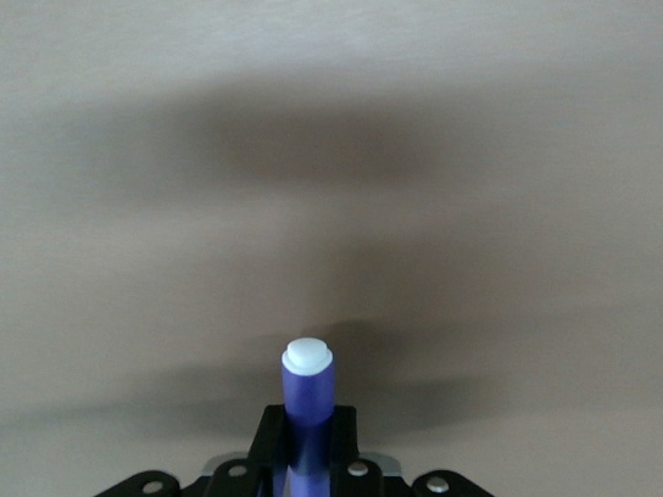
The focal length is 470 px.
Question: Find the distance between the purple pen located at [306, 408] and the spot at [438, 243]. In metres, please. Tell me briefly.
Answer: 0.063 m or so.

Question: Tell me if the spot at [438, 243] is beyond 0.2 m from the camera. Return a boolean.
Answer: false

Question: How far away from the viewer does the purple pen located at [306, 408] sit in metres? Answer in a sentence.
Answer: I'd estimate 0.140 m.

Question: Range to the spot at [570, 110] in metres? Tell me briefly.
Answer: Maybe 0.123 m.

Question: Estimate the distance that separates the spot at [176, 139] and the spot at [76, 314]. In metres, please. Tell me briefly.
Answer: Just about 0.065 m.

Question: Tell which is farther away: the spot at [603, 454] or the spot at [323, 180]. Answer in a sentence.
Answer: The spot at [603, 454] is deeper.

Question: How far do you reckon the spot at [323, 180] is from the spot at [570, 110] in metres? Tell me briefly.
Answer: Just about 0.068 m.

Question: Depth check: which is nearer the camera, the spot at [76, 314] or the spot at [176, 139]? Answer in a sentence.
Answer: The nearer one is the spot at [176, 139].

